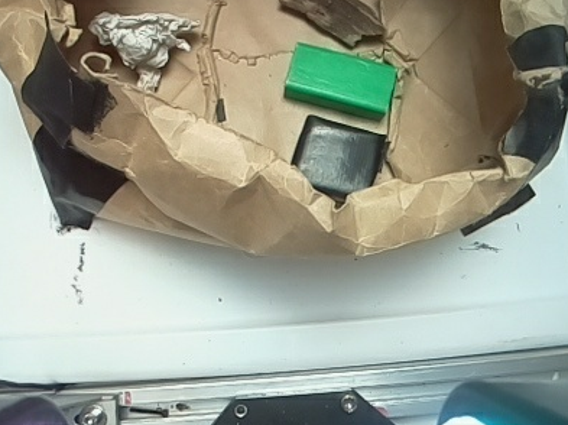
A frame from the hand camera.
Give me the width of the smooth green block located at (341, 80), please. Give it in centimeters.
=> 3
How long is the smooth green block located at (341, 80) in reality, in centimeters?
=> 6
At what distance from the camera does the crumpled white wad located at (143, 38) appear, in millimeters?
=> 265
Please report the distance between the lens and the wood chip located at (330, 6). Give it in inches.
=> 11
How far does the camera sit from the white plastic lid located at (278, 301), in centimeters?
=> 28
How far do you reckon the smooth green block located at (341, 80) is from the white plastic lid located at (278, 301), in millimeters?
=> 133
